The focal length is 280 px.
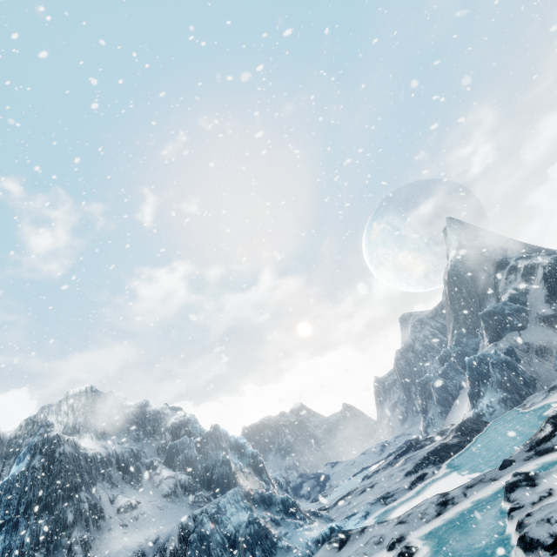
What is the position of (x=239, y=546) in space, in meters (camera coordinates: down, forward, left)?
(16.69, 17.31, 2.41)

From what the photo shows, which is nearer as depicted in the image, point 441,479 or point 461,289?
point 441,479

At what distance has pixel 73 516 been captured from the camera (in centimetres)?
2372

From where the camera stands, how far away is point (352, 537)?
13.9 meters

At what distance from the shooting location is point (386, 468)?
1271 inches

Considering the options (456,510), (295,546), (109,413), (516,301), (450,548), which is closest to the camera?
(450,548)

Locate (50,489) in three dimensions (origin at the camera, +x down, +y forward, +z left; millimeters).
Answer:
(18993, 25062, 20559)

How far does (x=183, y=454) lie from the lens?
117 feet

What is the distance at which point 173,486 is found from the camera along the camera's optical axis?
31.0m

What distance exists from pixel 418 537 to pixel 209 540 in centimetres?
1384

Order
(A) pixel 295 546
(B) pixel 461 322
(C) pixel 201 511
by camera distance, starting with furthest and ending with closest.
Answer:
1. (B) pixel 461 322
2. (C) pixel 201 511
3. (A) pixel 295 546

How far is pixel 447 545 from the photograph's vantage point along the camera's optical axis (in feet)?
32.0

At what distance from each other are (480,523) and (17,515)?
33425 millimetres

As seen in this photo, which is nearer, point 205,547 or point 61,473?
point 205,547

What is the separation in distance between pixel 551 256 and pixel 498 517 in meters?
44.9

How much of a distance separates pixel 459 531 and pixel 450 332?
54549mm

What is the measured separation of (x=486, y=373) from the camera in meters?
32.7

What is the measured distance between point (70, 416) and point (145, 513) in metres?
22.1

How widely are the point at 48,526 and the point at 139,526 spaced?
701cm

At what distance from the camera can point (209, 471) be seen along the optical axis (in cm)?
3459

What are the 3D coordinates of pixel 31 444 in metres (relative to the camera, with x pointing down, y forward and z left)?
(16.62, 27.92, 24.74)

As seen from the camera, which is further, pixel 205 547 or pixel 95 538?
pixel 95 538

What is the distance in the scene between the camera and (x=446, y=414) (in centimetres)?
4050
